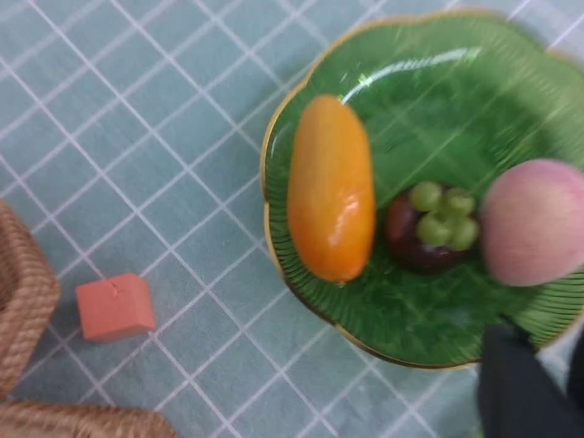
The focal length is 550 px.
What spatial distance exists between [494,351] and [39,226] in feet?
1.315

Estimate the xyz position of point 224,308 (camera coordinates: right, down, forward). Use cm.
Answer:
(-4.8, 6.5, 39.9)

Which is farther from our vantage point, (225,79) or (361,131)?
(225,79)

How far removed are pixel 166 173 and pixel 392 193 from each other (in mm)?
173

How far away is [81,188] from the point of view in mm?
435

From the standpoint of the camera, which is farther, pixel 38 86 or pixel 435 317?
pixel 38 86

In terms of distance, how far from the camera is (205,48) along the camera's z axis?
45.5 cm

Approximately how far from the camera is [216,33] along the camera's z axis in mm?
457

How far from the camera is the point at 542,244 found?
0.310 meters

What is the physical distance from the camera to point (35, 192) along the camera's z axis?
0.437 metres

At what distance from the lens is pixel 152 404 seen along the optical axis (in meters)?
0.386

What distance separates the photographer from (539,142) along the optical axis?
1.297 ft

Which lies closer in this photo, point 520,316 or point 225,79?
point 520,316

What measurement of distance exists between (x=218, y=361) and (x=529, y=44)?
0.306 metres

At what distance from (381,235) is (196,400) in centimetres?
17.1

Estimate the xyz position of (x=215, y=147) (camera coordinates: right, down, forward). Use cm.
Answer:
(-5.9, -5.5, 43.2)

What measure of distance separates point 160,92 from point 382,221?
206 mm

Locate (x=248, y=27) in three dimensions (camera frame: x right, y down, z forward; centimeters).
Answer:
(-3.5, -15.7, 45.7)

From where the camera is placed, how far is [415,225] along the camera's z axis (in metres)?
0.336

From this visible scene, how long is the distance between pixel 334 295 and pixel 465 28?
20.7cm

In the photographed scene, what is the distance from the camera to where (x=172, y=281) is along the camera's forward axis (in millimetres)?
409
